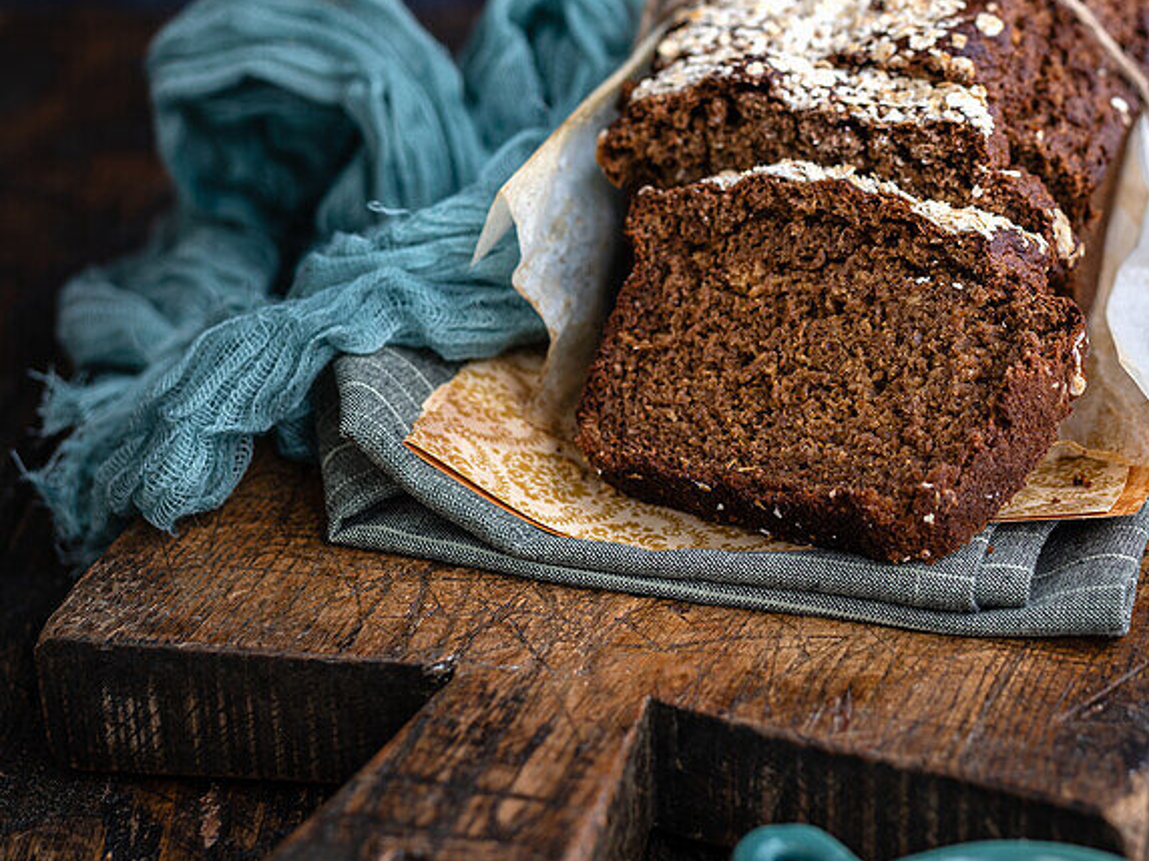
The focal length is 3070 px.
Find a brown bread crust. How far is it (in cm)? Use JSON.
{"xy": [828, 362], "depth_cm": 71.0}
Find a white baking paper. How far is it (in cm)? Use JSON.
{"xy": [579, 187], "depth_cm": 78.0}
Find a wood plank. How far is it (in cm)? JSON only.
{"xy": [613, 737], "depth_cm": 63.2}
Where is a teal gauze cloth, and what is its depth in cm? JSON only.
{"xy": [310, 215], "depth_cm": 87.5}
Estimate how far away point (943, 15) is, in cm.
76.9
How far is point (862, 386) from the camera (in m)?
0.704
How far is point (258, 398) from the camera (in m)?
0.734
